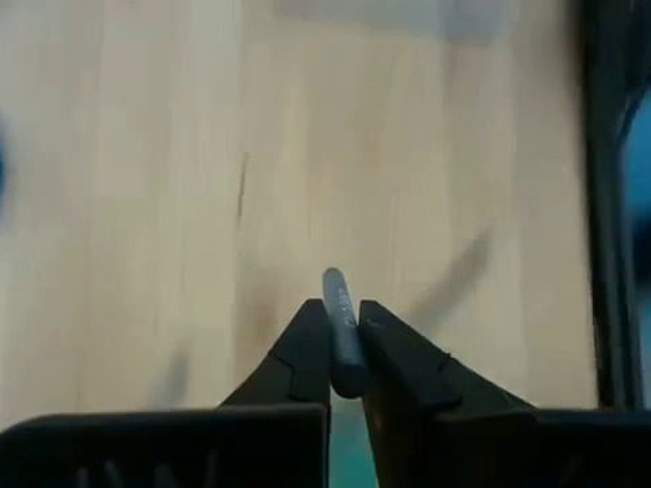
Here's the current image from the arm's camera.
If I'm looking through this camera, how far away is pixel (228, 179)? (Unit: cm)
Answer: roughly 28.2 centimetres
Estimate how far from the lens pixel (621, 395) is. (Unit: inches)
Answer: roughly 11.5 inches
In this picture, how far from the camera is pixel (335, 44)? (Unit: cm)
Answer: roughly 30.0 centimetres
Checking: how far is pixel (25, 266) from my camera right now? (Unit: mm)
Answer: roughly 263 millimetres
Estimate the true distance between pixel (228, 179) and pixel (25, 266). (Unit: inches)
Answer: roughly 5.4 inches
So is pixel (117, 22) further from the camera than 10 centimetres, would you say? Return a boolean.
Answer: true
